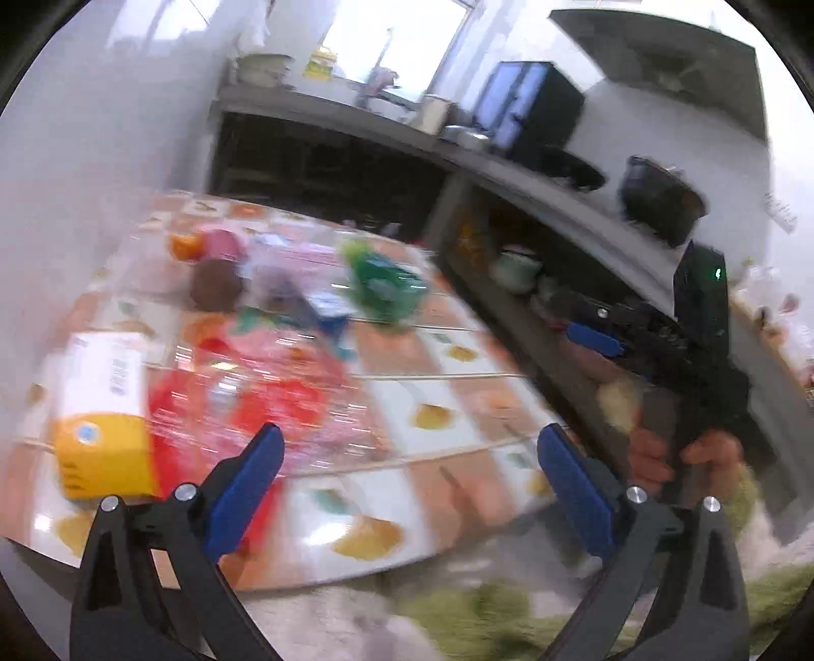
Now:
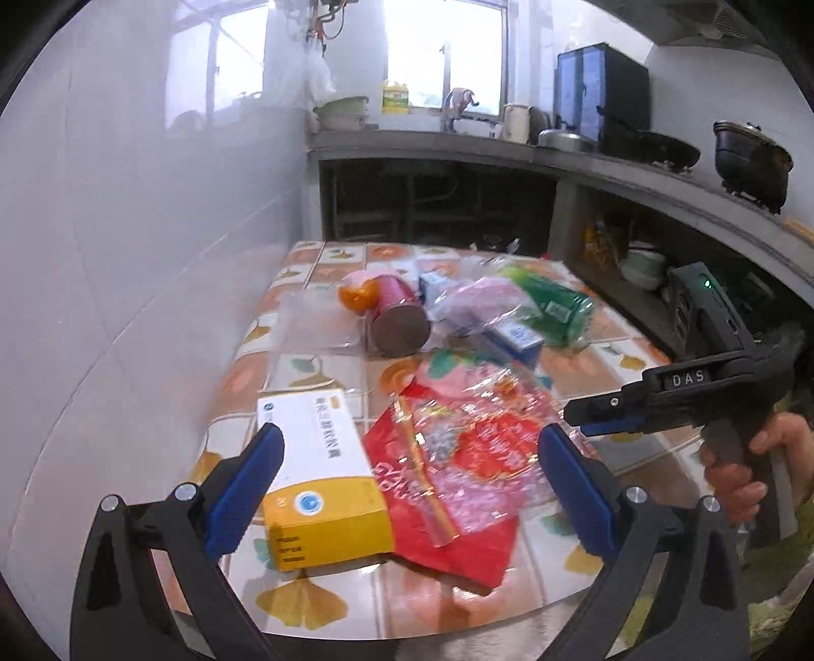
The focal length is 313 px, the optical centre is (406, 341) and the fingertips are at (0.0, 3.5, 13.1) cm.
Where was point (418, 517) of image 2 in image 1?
[183, 466]
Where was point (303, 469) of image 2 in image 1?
[87, 401]
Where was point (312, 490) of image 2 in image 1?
[90, 421]
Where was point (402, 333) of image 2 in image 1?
[215, 287]
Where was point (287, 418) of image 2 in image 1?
[88, 353]
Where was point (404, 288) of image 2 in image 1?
[234, 243]
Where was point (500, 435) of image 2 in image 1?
[283, 400]
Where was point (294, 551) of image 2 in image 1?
[73, 478]
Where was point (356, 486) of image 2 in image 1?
[126, 423]
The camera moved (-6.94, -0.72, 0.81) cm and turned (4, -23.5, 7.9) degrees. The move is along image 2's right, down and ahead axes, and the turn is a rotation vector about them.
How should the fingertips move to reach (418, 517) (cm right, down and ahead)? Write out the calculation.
Same point in image 1: (183, 466)
Lens distortion: too large to triangulate
Depth by eye ≈ 18.4 cm
Right of the camera ≈ 0.8 cm
Down from the camera ≈ 11.7 cm
Offset = (right, down, depth) - fingertips = (0.8, 11.7, 18.4) - (0.0, 3.5, 13.1) = (0.8, 8.2, 5.3) cm
Would the fingertips close on that exact spot? no
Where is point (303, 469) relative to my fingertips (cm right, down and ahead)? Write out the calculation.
Same point in image 1: (87, 401)
Lens distortion: too large to triangulate
Depth by eye ≈ 17.9 cm
Right of the camera ≈ -6.5 cm
Down from the camera ≈ 8.1 cm
Offset = (right, down, depth) - fingertips = (-6.5, 8.1, 17.9) - (0.0, 3.5, 13.1) = (-6.5, 4.6, 4.8) cm
Would the fingertips close on that exact spot? no
